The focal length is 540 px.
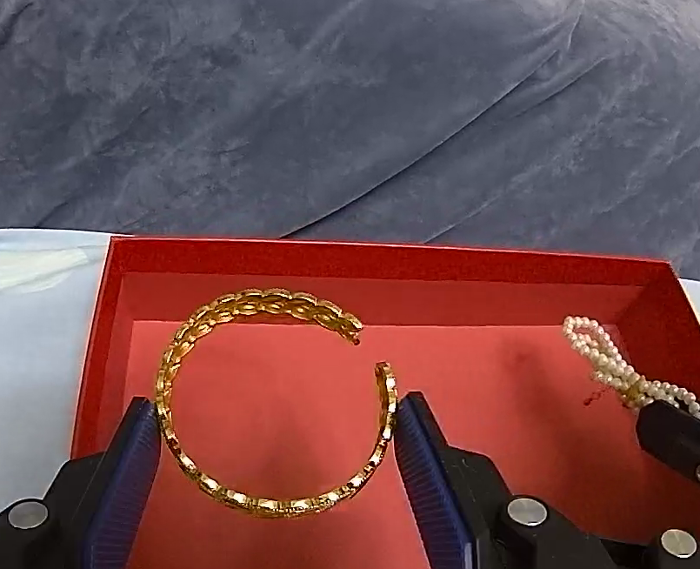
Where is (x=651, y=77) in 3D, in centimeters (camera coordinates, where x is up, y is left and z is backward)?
(28.8, -44.2, -64.6)

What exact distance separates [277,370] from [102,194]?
531 mm

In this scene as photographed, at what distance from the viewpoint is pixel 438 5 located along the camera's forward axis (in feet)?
1.839

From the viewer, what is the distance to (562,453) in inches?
8.20

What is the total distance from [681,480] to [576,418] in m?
0.063

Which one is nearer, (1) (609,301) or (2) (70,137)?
(1) (609,301)

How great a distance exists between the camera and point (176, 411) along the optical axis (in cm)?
18.6

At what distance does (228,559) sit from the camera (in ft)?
0.521

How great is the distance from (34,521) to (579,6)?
2.583 feet

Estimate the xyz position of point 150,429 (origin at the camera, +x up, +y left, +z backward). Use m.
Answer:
(-0.031, 0.042, -0.107)

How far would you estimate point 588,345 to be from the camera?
192mm

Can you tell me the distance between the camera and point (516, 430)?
211 mm

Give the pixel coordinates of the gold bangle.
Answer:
[270, 494]

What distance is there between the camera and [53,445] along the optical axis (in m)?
0.165

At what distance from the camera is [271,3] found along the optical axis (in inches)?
20.84

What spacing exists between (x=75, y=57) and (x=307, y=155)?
30.2 centimetres

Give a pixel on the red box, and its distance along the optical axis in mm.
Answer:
(538, 271), 216 mm

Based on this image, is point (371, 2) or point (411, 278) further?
point (371, 2)

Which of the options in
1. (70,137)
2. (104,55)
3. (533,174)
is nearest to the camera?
(104,55)
